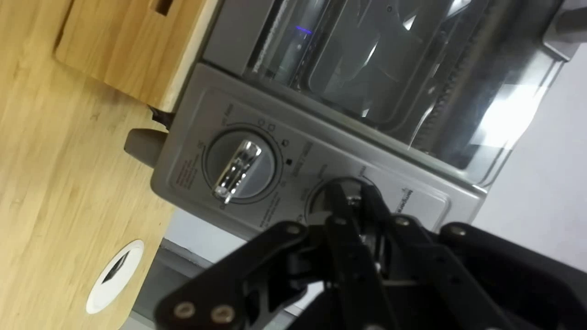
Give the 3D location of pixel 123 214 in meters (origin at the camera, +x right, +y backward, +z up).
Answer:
(-0.171, -0.336, -0.047)

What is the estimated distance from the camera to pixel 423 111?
7.06 inches

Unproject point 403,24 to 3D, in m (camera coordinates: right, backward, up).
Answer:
(0.056, -0.174, 0.074)

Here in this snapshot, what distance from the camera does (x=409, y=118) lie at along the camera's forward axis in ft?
0.590

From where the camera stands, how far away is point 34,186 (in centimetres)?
21.4

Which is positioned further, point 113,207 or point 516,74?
point 113,207

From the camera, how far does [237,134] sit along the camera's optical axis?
0.177 metres

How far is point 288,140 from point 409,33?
3.30 inches

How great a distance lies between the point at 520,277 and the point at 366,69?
0.118 metres

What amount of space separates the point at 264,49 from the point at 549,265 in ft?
0.487

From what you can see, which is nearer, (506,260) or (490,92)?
(506,260)

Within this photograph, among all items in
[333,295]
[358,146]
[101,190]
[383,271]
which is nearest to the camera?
[333,295]

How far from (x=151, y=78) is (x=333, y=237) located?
126mm

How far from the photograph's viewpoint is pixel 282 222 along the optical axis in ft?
0.404

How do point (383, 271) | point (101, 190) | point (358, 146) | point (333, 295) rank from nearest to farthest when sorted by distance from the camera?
point (333, 295), point (383, 271), point (358, 146), point (101, 190)

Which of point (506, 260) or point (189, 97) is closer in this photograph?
point (506, 260)

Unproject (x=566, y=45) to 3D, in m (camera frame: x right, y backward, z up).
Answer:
(0.142, -0.176, 0.064)

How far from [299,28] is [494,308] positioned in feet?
0.486

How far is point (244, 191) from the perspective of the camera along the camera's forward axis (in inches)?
7.18

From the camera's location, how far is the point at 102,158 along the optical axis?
261 millimetres

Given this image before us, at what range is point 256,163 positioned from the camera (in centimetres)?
17.6

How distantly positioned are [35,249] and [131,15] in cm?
18.6

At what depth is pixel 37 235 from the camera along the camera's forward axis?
239mm
